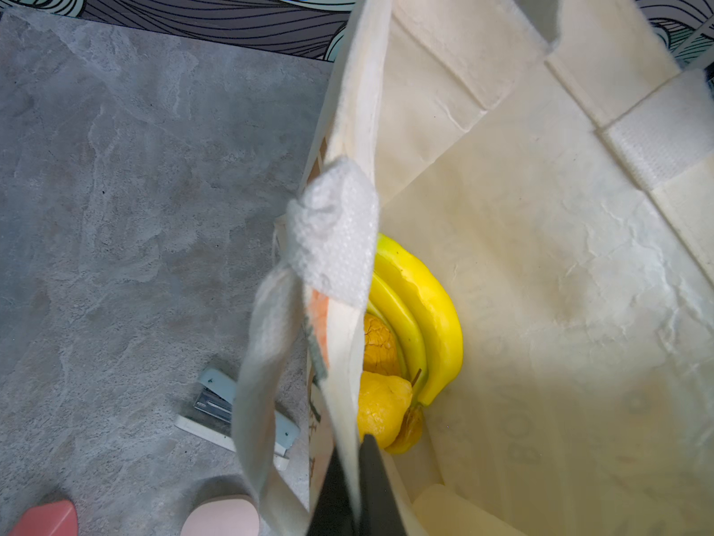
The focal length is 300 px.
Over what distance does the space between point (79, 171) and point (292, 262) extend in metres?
0.397

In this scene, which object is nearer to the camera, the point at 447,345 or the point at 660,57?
the point at 660,57

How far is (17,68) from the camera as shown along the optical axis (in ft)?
1.155

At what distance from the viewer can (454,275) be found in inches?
10.59

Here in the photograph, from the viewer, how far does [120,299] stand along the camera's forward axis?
29.3 cm

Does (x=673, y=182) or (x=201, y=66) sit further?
(x=201, y=66)

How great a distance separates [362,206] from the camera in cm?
8.4

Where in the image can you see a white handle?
(261, 362)

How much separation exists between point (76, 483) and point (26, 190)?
0.275 meters

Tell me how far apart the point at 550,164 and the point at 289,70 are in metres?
0.429

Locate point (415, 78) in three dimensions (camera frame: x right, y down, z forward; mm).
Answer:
(27, -82, 142)

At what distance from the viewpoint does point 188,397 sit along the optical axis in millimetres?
279

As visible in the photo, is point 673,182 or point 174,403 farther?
point 174,403

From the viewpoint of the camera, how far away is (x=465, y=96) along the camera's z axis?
15.0 cm

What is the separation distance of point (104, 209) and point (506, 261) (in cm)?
40.3

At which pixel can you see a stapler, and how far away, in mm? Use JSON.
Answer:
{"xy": [216, 408], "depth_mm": 265}

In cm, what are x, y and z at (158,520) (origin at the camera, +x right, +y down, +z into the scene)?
(-16.6, 19.7, 24.3)

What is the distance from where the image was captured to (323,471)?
7.7 centimetres

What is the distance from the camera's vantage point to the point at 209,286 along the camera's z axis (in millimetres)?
321
